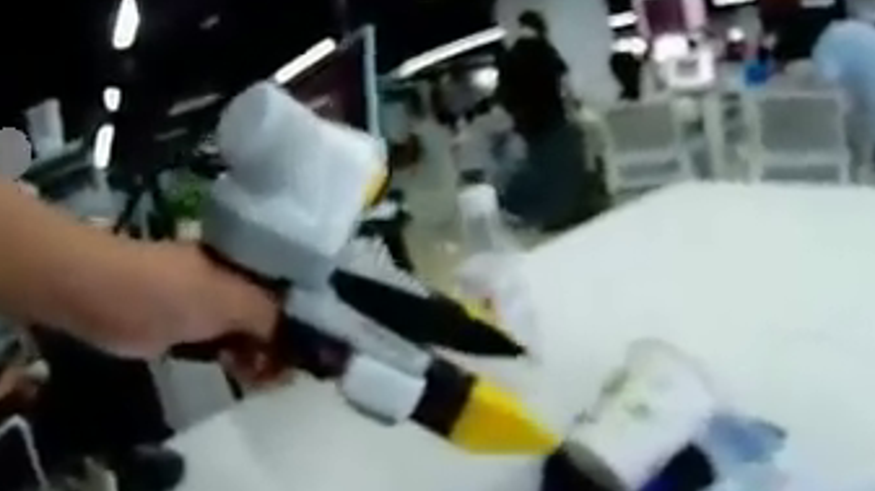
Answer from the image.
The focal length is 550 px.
> The paper cup at (658,406) — how long is it?
0.09m
> Depth to the paper cup at (658,406), please.
0.30m
